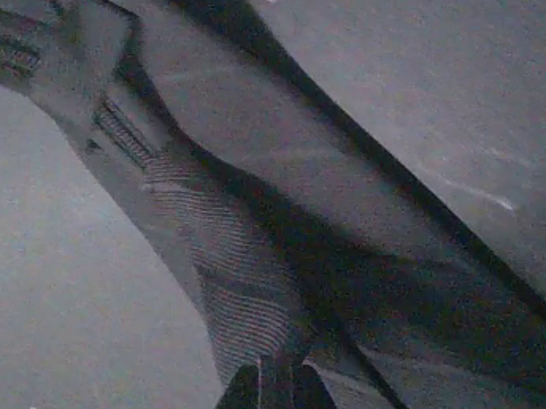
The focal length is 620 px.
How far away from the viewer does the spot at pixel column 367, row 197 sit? 10.5 centimeters
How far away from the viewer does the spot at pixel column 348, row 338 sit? 11.8 centimeters
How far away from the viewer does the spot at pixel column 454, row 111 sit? 9.8 centimeters
